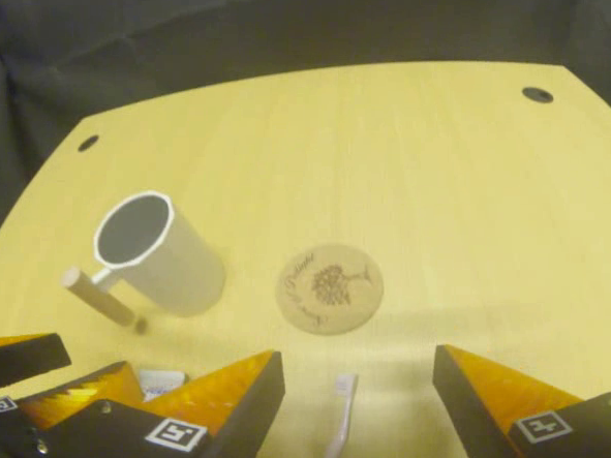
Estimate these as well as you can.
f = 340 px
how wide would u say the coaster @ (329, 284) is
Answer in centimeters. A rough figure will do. 9 cm.
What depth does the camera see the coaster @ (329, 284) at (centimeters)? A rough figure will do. 28 cm.
